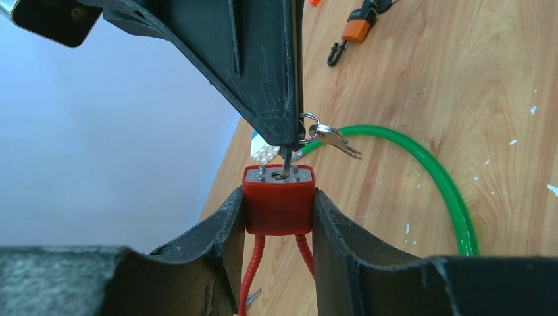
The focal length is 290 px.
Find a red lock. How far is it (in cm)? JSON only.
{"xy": [278, 195], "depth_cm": 12.8}
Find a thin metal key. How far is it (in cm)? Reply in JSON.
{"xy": [330, 135], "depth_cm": 12.2}
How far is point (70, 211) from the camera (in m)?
0.533
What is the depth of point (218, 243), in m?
0.078
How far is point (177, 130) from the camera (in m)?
0.634
